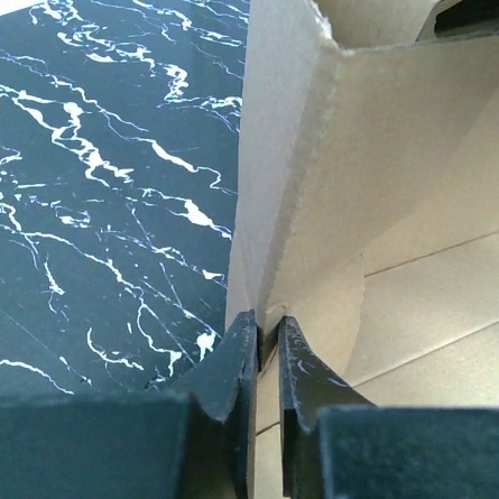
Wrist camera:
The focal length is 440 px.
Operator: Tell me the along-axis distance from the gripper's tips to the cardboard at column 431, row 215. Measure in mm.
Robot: 93 millimeters
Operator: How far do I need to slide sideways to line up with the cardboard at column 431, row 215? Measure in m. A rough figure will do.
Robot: Right 0.08 meters
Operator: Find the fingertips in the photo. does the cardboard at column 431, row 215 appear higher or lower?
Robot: Higher
